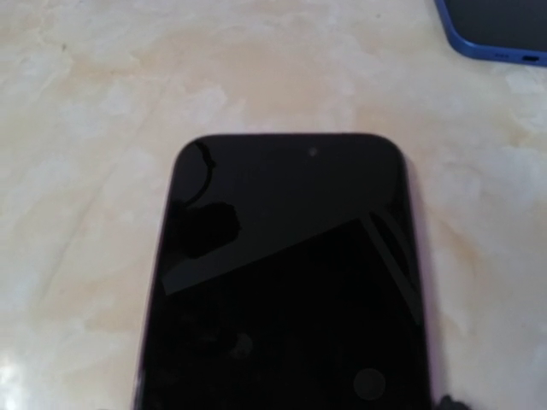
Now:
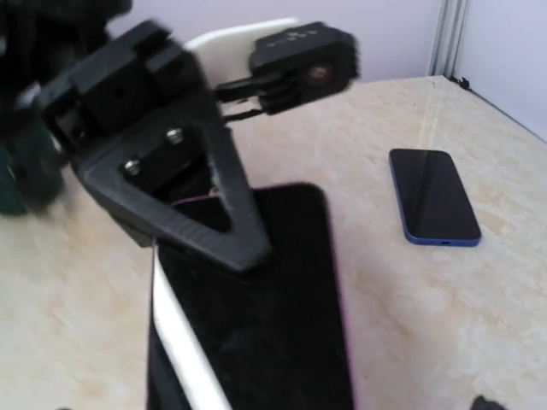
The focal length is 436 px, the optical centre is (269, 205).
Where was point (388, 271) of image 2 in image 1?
[422, 108]
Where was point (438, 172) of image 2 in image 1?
out of view
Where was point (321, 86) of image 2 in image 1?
moved
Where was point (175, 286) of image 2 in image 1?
moved
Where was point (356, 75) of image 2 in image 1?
moved
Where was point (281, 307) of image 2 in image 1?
moved
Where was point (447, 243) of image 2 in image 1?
[532, 60]
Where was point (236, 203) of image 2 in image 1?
moved
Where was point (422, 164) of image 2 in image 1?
out of view
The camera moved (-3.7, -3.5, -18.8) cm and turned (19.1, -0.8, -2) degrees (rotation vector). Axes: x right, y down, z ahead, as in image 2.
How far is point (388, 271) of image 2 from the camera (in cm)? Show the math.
Same point in image 1: (422, 108)
Lens distortion: too large to triangulate
Estimated depth ≈ 34.7 cm
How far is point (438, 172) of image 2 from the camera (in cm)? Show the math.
Same point in image 1: out of view, so can't triangulate
Estimated depth ≈ 44.2 cm
